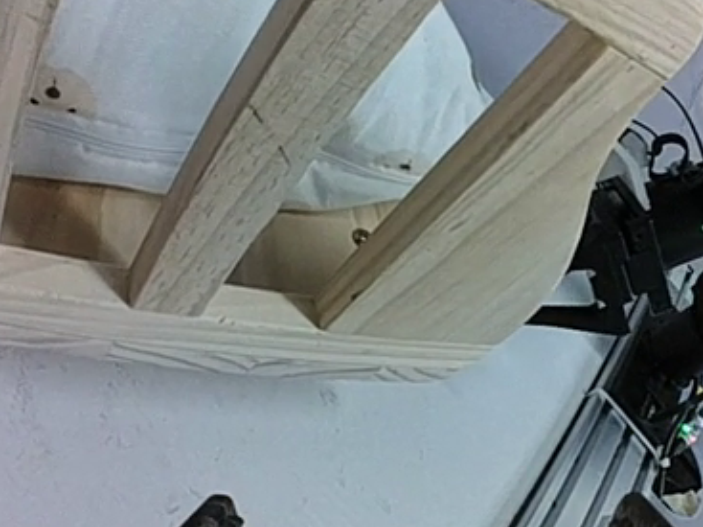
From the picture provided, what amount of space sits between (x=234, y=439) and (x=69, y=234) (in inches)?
6.00

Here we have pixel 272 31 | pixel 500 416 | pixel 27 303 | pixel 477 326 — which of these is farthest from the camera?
pixel 500 416

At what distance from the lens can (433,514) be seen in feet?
1.231

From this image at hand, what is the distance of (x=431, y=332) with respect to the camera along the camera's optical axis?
26.7 centimetres

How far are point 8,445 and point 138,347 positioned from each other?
0.108 m

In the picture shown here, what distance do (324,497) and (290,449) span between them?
32 mm

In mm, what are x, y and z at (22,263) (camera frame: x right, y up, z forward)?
(-104, -2, 190)

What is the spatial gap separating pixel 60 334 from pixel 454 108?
20.7cm

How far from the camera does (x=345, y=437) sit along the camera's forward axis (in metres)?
0.376

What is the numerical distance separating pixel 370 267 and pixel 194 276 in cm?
6.3

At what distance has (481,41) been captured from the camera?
725 millimetres

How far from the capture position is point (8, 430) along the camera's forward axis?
0.274m

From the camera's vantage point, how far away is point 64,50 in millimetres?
206

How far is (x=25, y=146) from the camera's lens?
218 millimetres

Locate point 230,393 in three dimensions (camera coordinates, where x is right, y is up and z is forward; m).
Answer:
(-0.066, -0.071, 0.352)

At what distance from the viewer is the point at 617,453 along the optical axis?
1.571ft

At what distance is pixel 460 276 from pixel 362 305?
0.123 ft

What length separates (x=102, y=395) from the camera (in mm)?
310

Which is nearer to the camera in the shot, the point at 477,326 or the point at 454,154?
the point at 454,154

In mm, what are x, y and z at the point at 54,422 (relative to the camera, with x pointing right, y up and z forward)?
(-143, -78, 289)

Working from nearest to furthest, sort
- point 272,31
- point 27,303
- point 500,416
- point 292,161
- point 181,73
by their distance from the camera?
point 272,31, point 292,161, point 27,303, point 181,73, point 500,416

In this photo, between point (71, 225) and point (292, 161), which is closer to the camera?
point (292, 161)
